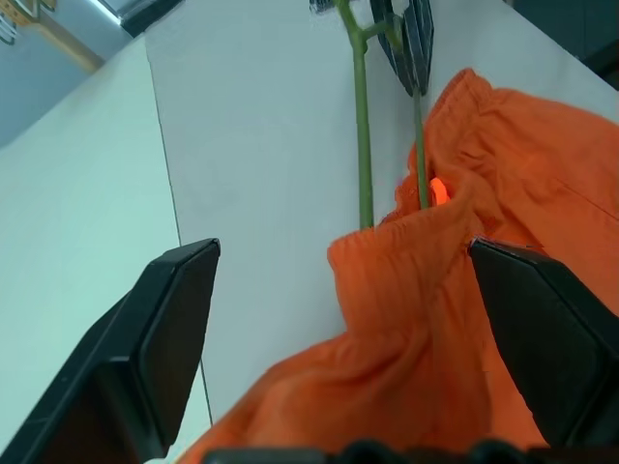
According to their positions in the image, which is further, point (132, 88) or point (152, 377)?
point (132, 88)

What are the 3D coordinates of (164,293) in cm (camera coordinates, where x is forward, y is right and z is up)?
(7.0, -2.6, -1.1)

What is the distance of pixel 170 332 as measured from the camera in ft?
0.23

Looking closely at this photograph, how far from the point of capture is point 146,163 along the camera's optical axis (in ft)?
1.51

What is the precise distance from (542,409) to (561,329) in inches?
0.72

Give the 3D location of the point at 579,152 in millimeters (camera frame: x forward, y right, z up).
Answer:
(221, 160, 47)

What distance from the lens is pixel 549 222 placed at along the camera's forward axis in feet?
0.70

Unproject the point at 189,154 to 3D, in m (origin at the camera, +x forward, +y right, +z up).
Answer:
(0.432, -0.135, 0.088)

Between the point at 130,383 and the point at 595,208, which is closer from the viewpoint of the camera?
the point at 130,383

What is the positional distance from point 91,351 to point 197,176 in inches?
14.48

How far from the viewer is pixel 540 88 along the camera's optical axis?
0.27 meters

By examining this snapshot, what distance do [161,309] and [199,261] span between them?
0.069 feet

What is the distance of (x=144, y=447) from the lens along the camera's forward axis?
0.221 feet

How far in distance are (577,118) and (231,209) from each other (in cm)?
27.8

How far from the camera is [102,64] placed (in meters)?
0.65

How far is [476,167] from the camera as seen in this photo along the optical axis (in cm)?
24.4

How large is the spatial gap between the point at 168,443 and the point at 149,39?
657 mm

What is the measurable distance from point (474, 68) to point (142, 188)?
36.5 centimetres

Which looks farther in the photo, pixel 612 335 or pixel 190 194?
pixel 190 194

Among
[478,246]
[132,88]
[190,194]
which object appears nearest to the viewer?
[478,246]

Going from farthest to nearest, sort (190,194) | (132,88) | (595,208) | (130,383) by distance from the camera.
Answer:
(132,88), (190,194), (595,208), (130,383)

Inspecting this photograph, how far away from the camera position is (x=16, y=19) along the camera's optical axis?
494mm

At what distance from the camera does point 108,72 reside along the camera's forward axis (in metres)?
0.61
